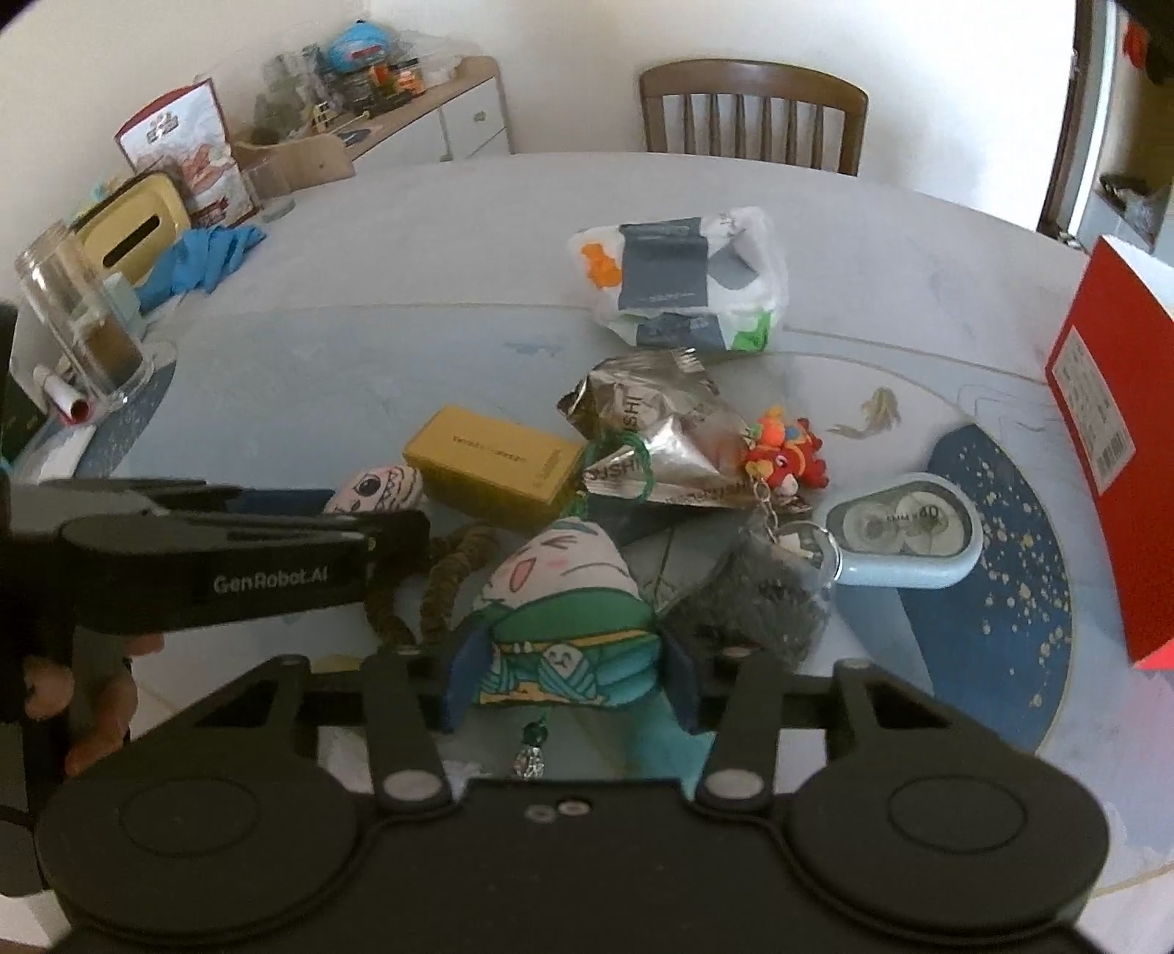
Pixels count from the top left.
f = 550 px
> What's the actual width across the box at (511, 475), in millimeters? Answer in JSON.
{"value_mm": 40}
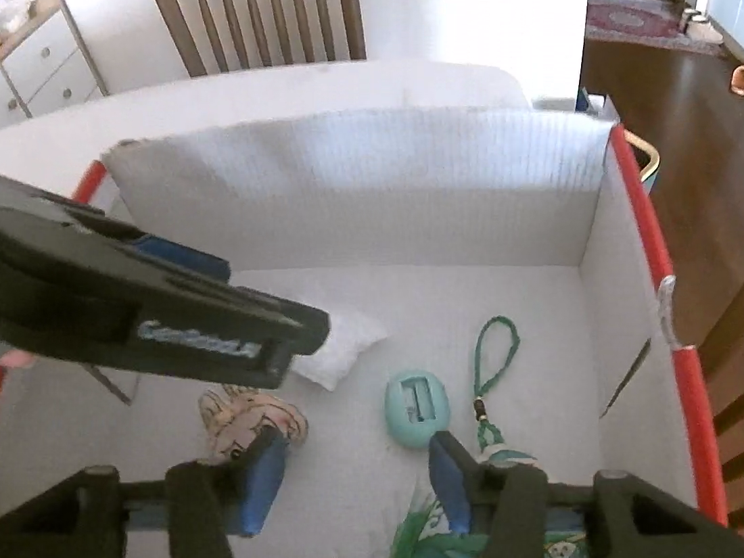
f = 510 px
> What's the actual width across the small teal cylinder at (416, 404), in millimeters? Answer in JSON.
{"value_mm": 31}
